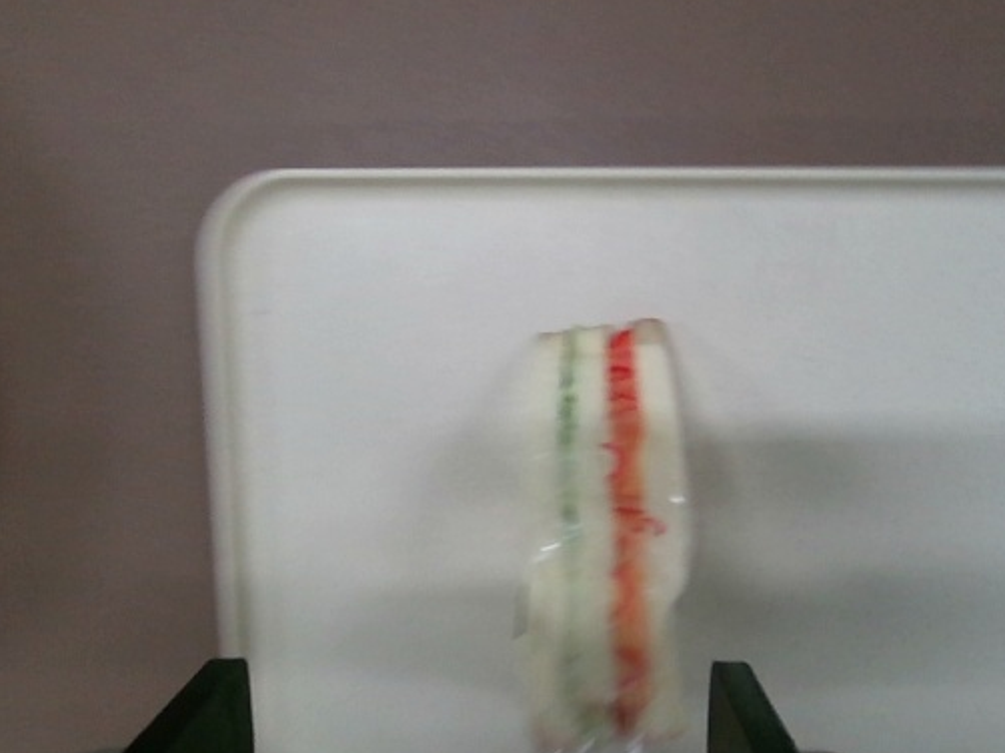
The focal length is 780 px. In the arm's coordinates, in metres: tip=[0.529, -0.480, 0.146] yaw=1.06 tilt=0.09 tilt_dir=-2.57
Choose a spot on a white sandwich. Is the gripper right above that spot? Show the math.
White sandwich: at (603, 543)
Going straight down, the gripper lands at: (528, 540)
Offset right in the picture ≈ 0.025 m
Offset up in the picture ≈ 0.001 m
Picture right, in the arm's axes = (cos(yaw), sin(yaw)) = (cos(1.06), sin(1.06)) = (0.489, 0.872)
Picture up, in the arm's axes = (-sin(yaw), cos(yaw)) = (-0.872, 0.489)
Move = offset right × picture right + offset up × picture up = 0.025 × (0.489, 0.872) + 0.001 × (-0.872, 0.489) = (0.011, 0.022) m
New position = tip + move = (0.529, -0.480) + (0.011, 0.022) = (0.540, -0.458) m
Length of the move = √(0.011² + 0.022²) = 0.025 m
Lined up (within 0.02 m)? 0.025 ≥ 0.02, so no
